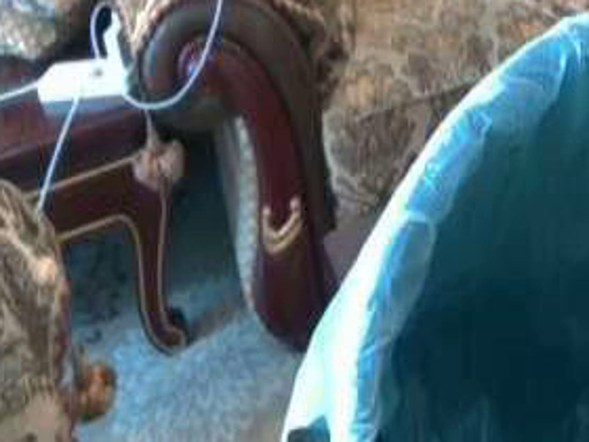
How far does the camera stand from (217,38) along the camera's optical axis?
3.998 ft

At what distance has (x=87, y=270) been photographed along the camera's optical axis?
5.764 feet

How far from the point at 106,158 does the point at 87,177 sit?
0.049m

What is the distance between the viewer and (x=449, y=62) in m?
1.332

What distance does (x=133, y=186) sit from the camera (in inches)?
54.20

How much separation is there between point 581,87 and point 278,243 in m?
1.176

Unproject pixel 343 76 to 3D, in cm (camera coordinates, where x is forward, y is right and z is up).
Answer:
(136.6, 10.1, 21.8)

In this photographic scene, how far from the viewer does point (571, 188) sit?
0.234 m

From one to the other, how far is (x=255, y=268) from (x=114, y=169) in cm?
32.6

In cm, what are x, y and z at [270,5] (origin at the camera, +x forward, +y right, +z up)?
(126.4, -4.3, 30.2)

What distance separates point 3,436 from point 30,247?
0.563 ft

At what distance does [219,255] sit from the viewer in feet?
5.848

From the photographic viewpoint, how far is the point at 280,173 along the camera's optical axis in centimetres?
134.8

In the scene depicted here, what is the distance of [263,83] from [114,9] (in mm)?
324

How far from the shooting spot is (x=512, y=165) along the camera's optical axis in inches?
8.65

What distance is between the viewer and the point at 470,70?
1.325 metres

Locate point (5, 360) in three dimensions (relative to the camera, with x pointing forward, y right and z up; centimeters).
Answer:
(78.4, -33.2, -12.0)
